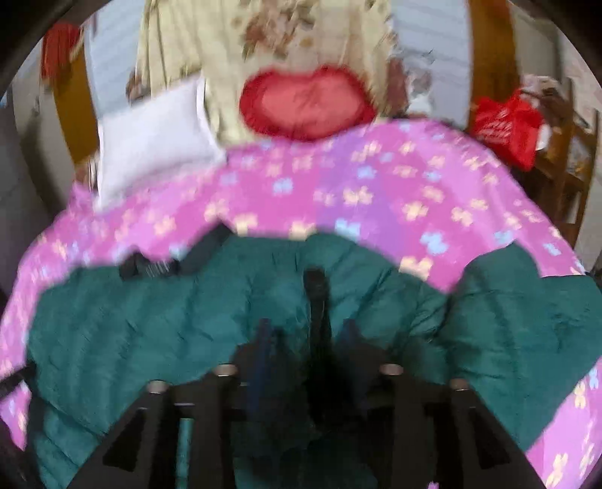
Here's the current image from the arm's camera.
Next: depth of the spot at x=193, y=118 minus depth of the spot at x=362, y=253. Use millimetres.
324
i need the depth for the spot at x=120, y=327
Use millimetres.
147
how far away is the spot at x=287, y=286 from the camera in this shot
Use millimetres.
172
What depth does the camera see the spot at x=407, y=317 at in millimetres?
154
State how much farther from the camera the spot at x=153, y=123 is than the spot at x=331, y=272. Use millimetres.
287
How far off is the spot at x=331, y=272 from the spot at x=407, y=317 in millimetres?
68
Can you measure the spot at x=120, y=327 to the spot at x=153, y=123 in millimetres?
632
